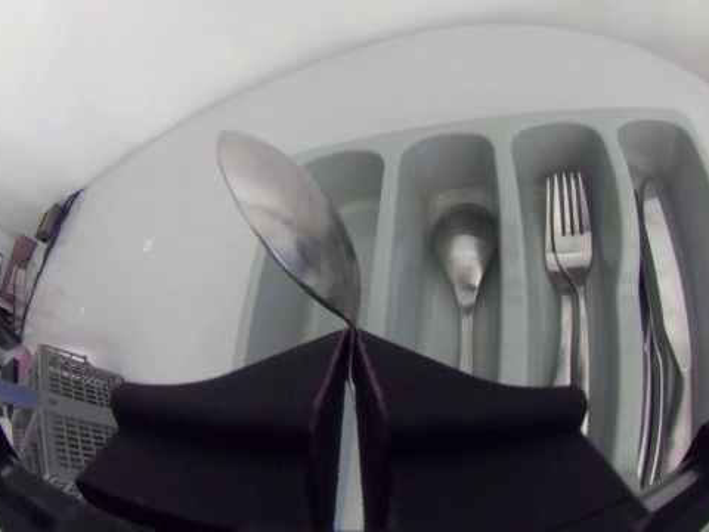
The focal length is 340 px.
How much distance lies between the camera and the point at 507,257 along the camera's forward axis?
6.13 inches

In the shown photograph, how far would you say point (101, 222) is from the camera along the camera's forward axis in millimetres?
563

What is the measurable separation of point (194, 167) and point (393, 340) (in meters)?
0.404

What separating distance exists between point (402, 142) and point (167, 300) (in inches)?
11.72

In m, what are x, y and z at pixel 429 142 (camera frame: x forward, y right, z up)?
(0.185, 0.044, 0.072)

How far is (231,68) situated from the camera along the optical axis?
0.432m

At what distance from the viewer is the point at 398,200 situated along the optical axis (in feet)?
0.587

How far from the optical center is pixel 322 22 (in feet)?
1.165

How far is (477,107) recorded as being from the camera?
9.86 inches

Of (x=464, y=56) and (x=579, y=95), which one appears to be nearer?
(x=579, y=95)

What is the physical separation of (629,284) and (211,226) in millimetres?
370

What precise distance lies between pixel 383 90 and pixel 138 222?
41.7 cm

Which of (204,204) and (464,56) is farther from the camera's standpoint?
(204,204)

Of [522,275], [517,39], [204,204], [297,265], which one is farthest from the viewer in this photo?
[204,204]

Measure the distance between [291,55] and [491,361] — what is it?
0.459 meters

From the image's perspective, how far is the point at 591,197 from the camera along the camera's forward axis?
6.30 inches

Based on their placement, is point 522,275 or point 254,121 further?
point 254,121

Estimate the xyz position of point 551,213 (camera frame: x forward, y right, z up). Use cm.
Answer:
(17.3, 11.7, 3.0)

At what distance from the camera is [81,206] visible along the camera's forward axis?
737mm

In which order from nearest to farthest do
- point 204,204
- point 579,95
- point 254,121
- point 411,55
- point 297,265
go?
point 297,265, point 579,95, point 411,55, point 204,204, point 254,121

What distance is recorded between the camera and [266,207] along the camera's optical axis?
0.083m

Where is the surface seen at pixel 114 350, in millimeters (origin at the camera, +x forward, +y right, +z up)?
(352, -316, -117)

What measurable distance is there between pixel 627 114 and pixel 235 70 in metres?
0.508
